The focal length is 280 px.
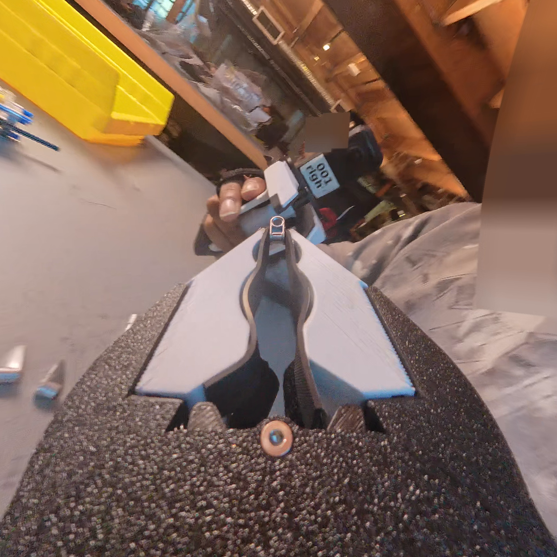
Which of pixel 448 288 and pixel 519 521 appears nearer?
pixel 519 521

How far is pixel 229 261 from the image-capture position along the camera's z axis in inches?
4.26

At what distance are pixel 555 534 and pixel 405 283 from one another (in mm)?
231

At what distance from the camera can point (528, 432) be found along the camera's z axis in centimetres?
18.8

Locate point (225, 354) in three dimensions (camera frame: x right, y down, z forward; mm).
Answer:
(-14, 19, 74)

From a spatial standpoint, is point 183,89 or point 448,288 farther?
point 183,89

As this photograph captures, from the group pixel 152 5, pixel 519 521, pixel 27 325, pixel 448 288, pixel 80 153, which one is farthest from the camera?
pixel 152 5

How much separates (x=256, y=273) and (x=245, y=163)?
66.7 cm

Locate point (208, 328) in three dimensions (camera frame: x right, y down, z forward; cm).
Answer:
(-2.0, 1.4, 8.1)

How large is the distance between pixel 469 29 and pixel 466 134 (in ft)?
3.973

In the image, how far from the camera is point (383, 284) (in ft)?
1.225

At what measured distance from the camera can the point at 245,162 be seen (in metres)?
0.694

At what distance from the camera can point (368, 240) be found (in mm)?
444

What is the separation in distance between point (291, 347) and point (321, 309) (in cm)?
29.4

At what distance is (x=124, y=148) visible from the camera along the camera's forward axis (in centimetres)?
44.8

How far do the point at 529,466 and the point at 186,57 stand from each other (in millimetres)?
902

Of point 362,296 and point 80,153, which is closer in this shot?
point 362,296

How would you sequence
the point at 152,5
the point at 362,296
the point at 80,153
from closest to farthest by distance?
the point at 362,296 → the point at 80,153 → the point at 152,5

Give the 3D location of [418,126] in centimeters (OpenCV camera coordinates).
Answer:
(215.0, -232.8, 408.8)

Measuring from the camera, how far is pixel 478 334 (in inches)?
9.64

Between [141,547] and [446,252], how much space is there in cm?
37.9

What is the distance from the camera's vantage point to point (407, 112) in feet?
13.165

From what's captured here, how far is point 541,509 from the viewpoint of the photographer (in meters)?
0.170
